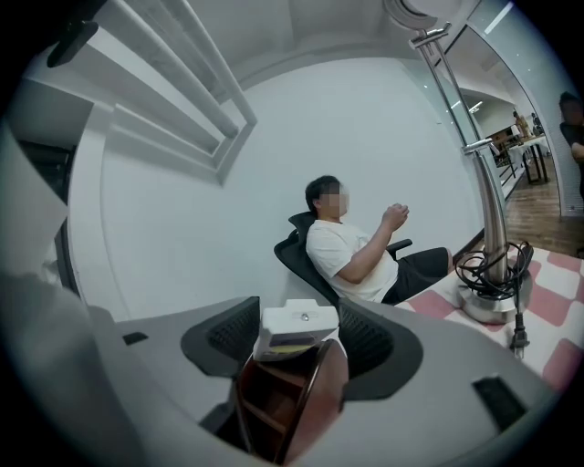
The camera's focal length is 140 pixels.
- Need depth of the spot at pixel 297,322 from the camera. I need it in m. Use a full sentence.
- The spot at pixel 297,322 sits 0.075 m from the camera.
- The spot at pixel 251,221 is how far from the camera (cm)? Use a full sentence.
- Looking through the camera, the spot at pixel 251,221 is about 109.4 cm away.
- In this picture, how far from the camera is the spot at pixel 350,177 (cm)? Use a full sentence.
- Along the camera's viewing axis, the spot at pixel 350,177 is 98.3 cm out.
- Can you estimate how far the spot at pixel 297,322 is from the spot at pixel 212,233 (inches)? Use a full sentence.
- Measured point to point, the spot at pixel 212,233 and the spot at pixel 297,322 are 35.2 in apart.
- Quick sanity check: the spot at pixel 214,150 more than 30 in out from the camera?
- yes
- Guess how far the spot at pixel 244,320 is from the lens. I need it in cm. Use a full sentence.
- The camera sees the spot at pixel 244,320 at a depth of 7.1 cm.
